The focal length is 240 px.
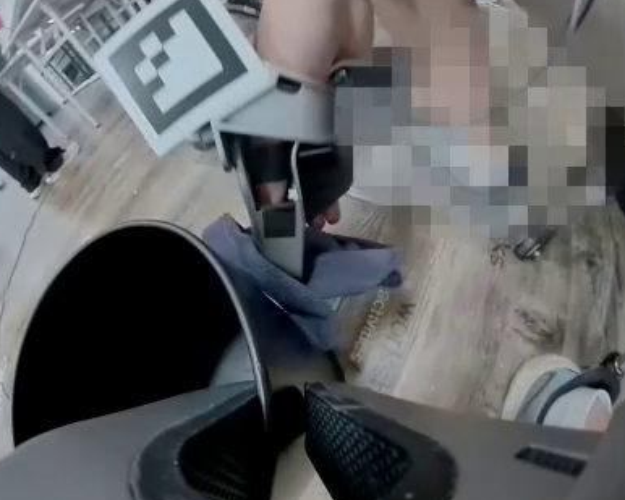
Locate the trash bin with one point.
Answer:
(243,309)

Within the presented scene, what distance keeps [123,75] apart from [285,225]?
118 millimetres

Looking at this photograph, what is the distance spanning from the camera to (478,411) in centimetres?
23.5

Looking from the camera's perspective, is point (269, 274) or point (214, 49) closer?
point (214, 49)

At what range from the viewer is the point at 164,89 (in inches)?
3.45

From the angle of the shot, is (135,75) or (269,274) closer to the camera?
(135,75)

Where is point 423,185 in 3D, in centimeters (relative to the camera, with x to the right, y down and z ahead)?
(16.2, -9.5, 34.2)

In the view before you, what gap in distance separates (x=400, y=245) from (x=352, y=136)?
251 mm

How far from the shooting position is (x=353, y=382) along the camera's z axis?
283 mm

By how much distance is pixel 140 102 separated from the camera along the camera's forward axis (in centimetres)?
8.9

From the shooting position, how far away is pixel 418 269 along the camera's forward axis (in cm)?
33.4

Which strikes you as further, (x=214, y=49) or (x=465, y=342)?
(x=465, y=342)

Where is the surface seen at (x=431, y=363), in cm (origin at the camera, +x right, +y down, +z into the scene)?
(15.1, 14.0, 27.6)

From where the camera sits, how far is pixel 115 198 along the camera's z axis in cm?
62.0

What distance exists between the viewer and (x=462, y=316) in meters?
0.292

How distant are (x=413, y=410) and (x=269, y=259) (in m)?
0.120

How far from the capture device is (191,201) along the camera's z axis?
0.512 metres

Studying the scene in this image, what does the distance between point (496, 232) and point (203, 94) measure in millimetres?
389
